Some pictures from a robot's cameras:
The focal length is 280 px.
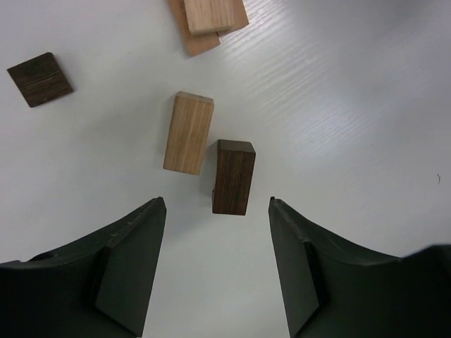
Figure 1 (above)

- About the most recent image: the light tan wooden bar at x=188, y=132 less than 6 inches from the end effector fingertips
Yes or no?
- Yes.
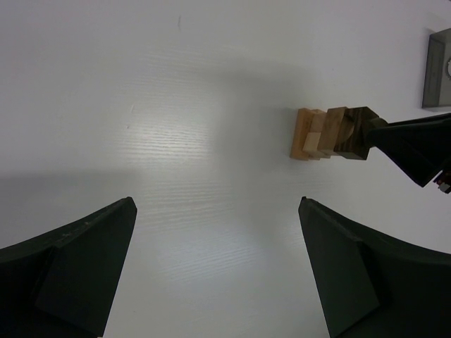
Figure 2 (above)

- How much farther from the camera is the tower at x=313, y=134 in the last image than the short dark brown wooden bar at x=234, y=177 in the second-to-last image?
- 6.5 inches.
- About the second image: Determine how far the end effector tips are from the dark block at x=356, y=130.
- 10.1 inches.
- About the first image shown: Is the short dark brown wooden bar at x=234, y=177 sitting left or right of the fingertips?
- Right.
